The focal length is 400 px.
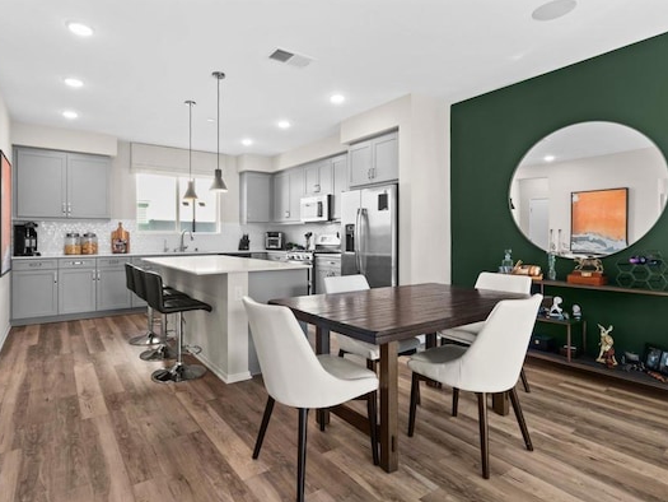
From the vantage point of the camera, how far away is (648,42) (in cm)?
329

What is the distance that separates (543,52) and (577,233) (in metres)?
1.57

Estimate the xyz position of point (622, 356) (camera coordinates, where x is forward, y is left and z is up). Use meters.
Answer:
(3.50, -2.37, -0.86)

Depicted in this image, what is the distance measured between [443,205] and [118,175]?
15.9 feet

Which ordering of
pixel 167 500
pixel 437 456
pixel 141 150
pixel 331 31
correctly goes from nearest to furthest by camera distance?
1. pixel 167 500
2. pixel 437 456
3. pixel 331 31
4. pixel 141 150

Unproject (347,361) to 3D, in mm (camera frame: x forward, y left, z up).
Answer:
(2234, -72, -603)

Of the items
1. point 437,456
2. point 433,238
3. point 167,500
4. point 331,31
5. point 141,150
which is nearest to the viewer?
point 167,500

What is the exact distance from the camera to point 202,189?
7040 mm

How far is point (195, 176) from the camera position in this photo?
269 inches

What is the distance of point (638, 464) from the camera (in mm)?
2179

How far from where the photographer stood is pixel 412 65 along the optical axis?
11.9ft

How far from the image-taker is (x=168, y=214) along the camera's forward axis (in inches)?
263

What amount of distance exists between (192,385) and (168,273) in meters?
1.87

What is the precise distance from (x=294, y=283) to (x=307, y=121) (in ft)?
8.37

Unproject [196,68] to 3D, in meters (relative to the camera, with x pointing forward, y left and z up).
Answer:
(3.54, 1.24, 1.64)

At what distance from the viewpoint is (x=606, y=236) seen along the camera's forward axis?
3.54m

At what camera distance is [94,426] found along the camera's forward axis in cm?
242

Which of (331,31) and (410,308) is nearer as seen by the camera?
(410,308)

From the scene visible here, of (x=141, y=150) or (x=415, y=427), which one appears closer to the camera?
(x=415, y=427)

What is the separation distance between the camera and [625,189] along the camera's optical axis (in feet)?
11.3

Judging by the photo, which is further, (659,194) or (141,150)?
(141,150)

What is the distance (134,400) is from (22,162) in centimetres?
414

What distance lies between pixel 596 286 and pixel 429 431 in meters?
1.96
